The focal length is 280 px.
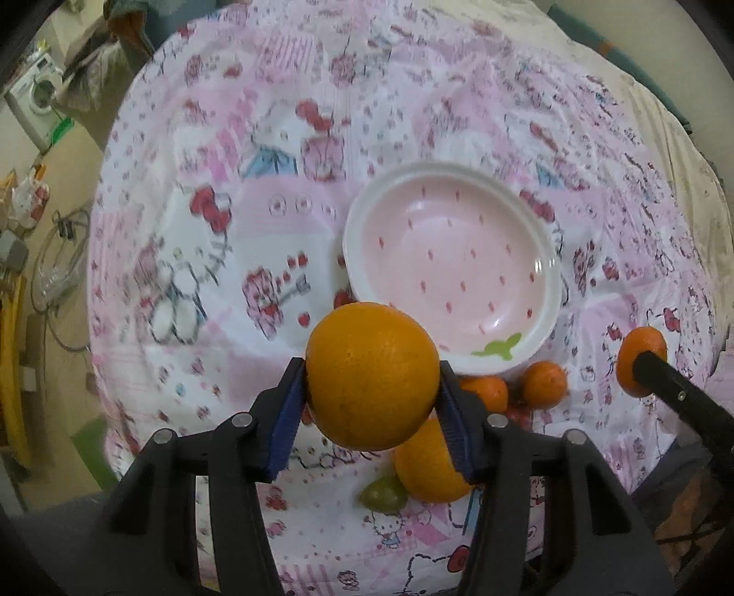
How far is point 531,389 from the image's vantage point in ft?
0.63

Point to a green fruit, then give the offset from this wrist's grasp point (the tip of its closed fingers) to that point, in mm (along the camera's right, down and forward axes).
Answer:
(383,495), offset (10, 98, 21)

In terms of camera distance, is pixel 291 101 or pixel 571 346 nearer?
pixel 571 346

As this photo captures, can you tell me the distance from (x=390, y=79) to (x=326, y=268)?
0.28 metres

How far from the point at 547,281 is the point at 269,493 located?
0.29m

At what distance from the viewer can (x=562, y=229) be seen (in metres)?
0.25

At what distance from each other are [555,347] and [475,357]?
0.321 ft

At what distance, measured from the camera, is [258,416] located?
3.02 inches

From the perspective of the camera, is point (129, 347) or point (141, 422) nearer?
point (141, 422)

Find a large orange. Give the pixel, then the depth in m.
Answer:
[371,374], 0.090 m

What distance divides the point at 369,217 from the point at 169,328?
180mm

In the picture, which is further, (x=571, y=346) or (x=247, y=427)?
(x=571, y=346)

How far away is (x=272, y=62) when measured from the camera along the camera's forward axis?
10.94 inches

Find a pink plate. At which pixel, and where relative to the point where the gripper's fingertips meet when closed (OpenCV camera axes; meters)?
[452, 271], offset (0.073, -0.055, 0.108)

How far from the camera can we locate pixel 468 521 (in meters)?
0.16

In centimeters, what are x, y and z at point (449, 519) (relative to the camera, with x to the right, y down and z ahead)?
(6.1, 17.2, 15.9)

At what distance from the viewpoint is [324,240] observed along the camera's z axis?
0.22 m

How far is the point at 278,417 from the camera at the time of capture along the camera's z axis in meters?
0.08

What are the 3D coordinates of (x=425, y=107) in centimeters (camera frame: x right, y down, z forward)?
(6.9, -22.8, 28.6)

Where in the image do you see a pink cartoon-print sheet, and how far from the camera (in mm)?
(284, 151), 238 mm

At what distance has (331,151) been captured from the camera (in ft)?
0.82
